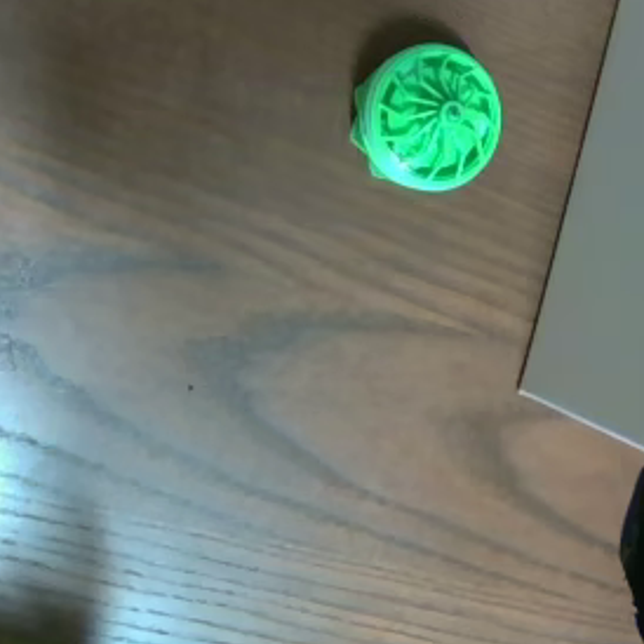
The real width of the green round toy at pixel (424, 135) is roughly 0.05m.
